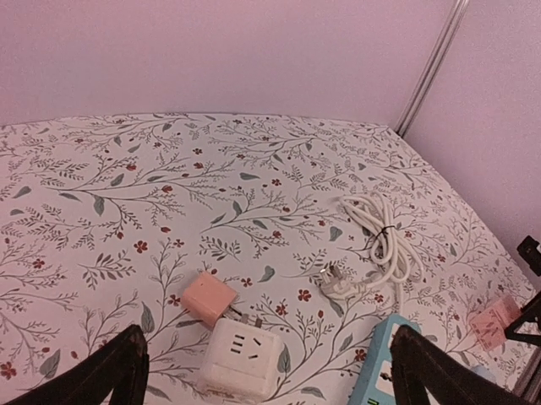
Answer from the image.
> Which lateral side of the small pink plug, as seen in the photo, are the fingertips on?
right
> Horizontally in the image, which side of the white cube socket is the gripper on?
right
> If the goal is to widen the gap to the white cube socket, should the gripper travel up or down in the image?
up
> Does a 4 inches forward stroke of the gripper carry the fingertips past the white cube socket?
yes
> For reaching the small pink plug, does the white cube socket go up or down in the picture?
up
